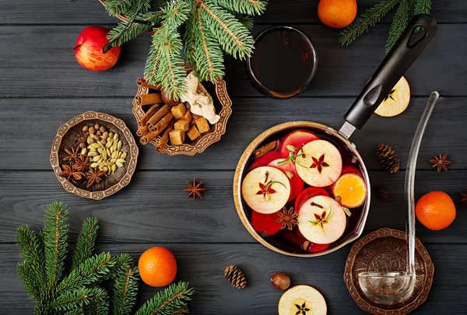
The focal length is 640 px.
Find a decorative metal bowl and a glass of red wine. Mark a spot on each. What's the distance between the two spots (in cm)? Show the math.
Decorative metal bowl: at (110, 179), depth ≈ 91.6 cm
Glass of red wine: at (282, 62), depth ≈ 86.6 cm
Offset in the image plane ≈ 28.8 cm
Depth offset = 91.6 - 86.6 = 5.0 cm
Distance = √(offset in the image plane² + depth offset²) = √(28.8² + 5.0²) = 29.2 cm
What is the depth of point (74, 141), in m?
0.92
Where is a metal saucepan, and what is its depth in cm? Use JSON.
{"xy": [352, 122], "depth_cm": 82.3}
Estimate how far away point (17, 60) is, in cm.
93.0
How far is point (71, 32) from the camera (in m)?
0.93
